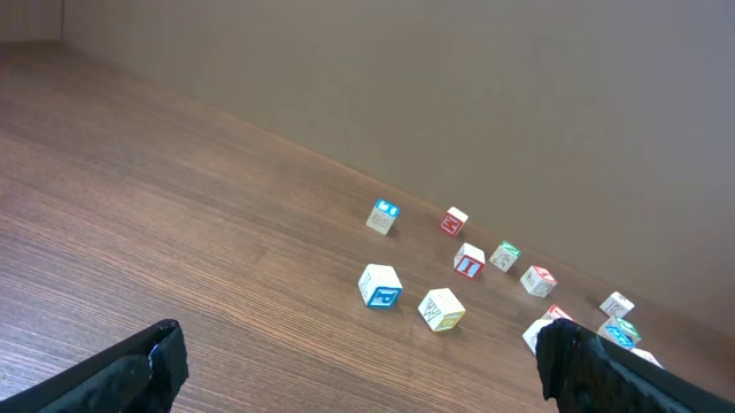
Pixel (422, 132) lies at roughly 0.588 m from the camera.
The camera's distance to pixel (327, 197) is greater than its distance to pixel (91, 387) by 0.451 m.
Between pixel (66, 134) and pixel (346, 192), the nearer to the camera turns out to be pixel (66, 134).
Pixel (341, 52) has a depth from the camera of 0.546 m.
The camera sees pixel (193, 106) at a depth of 0.581 m.
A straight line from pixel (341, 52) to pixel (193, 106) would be 0.247 m long.
